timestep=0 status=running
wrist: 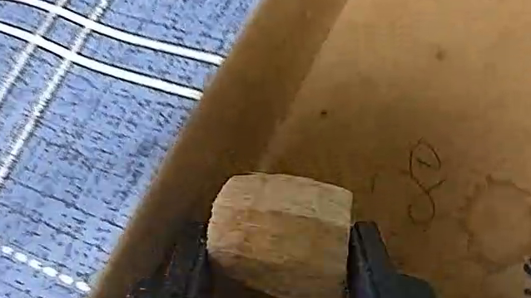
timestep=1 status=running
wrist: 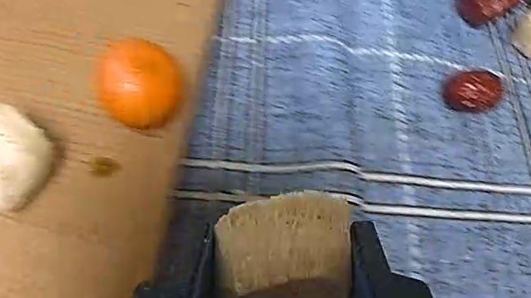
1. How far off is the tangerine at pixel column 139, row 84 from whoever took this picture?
Looks like 192 millimetres.
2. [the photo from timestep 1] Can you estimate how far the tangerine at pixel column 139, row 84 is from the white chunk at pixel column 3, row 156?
Around 59 millimetres.
